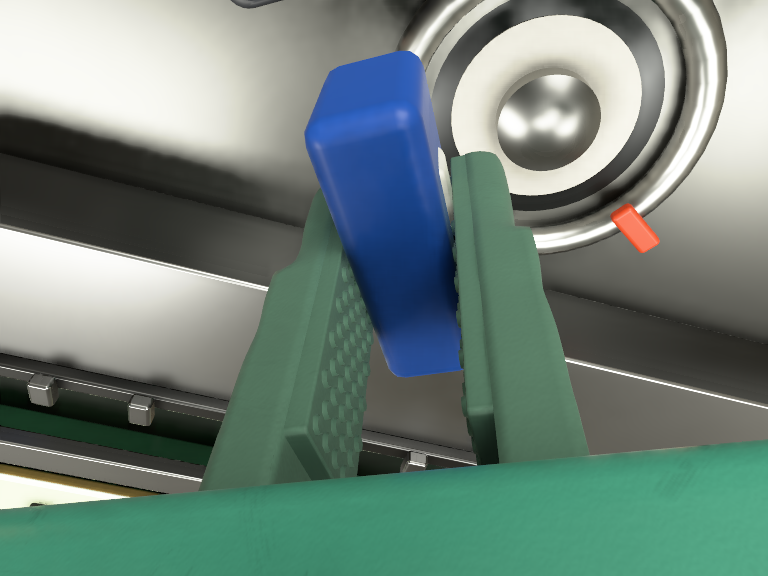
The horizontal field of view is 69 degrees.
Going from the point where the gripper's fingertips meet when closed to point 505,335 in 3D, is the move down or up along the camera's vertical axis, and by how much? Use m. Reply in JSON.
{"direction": "down", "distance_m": 0.035}

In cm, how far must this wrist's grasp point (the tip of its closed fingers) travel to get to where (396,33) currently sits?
9.9

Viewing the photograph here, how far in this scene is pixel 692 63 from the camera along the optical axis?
0.206 m

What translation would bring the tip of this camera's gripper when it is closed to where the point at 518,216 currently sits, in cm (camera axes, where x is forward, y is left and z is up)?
(12.0, -5.6, 0.5)

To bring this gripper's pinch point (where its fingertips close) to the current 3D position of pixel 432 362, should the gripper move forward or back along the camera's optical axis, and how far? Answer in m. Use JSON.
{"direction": "back", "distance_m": 0.024}

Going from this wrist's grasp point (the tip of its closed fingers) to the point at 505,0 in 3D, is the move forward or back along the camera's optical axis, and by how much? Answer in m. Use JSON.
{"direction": "forward", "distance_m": 0.062}

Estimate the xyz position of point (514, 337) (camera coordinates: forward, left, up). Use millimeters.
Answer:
(75, -18, -7)

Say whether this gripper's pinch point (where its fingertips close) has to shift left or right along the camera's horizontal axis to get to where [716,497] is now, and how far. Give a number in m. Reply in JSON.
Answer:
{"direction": "right", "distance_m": 0.017}

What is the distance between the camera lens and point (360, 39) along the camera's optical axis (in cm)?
21.7

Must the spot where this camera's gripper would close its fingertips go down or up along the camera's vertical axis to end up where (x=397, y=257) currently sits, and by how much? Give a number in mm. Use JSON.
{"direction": "down", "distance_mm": 23}

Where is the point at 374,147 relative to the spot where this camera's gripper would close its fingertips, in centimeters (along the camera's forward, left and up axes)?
(-5.5, 0.9, -0.6)

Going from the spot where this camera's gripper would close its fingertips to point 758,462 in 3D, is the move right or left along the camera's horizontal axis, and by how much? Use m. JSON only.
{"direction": "right", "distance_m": 0.021}

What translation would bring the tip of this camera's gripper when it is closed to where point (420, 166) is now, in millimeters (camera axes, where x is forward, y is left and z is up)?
(-53, 2, -9)

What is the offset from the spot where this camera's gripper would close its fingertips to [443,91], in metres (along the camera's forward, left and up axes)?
(0.084, -0.016, 0.052)

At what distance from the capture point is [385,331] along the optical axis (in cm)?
11.4

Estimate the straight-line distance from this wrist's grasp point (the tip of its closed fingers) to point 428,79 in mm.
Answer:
99

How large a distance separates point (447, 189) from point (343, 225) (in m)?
0.021

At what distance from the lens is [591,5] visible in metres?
0.204

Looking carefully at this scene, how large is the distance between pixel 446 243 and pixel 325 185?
24 millimetres

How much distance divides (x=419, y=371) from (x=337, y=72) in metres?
0.063
